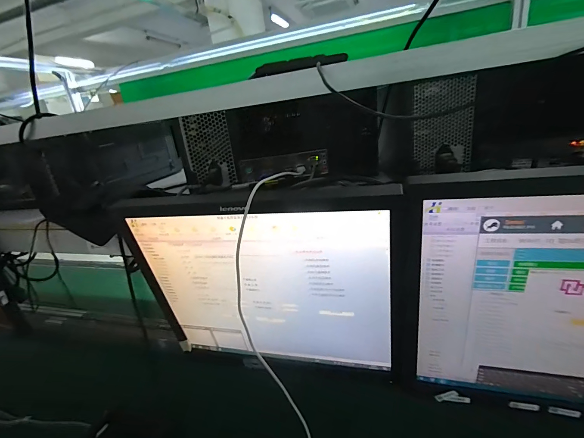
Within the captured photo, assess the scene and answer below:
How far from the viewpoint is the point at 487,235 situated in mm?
293

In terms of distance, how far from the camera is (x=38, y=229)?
561 mm

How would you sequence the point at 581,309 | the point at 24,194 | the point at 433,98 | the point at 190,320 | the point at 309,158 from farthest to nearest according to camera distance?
the point at 24,194
the point at 309,158
the point at 190,320
the point at 433,98
the point at 581,309

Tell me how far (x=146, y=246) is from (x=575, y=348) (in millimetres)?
537

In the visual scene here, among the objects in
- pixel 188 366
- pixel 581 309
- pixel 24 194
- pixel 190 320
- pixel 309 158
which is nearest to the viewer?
pixel 581 309

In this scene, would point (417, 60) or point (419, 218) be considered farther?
point (419, 218)

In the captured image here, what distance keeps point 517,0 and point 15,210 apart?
155.6 centimetres

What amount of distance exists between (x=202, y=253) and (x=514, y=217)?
0.356 metres

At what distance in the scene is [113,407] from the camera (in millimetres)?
827

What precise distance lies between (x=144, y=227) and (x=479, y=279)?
41.3 cm

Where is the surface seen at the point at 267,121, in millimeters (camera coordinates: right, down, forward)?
(-42, -166, 503)

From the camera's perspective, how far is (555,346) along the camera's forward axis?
1.086 feet

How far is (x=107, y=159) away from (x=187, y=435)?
708mm

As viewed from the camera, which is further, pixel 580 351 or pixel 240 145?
pixel 240 145

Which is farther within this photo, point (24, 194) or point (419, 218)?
point (24, 194)

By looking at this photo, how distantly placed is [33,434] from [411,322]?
1163 millimetres

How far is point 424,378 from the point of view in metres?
0.401

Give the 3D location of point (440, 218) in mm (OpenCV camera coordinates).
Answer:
(150, -1, 298)

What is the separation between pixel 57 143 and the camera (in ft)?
1.966

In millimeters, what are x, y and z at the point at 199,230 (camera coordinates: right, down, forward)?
(-120, 15, 379)

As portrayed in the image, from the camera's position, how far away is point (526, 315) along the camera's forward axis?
32.1 centimetres

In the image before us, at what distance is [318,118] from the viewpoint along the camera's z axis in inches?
20.22

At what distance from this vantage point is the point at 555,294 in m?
0.303
